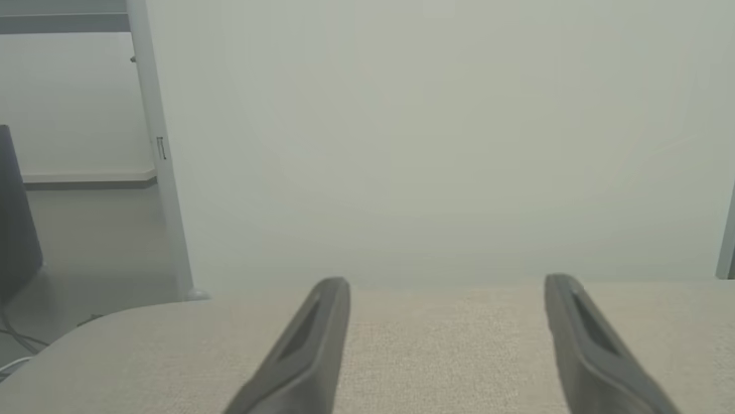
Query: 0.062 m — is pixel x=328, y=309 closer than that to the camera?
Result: no
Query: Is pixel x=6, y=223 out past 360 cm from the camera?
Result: no
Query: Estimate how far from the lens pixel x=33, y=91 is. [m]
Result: about 2.846 m
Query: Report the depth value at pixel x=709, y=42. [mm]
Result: about 736 mm
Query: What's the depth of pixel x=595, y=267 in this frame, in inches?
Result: about 33.5 in
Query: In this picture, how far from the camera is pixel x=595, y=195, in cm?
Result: about 81.6 cm
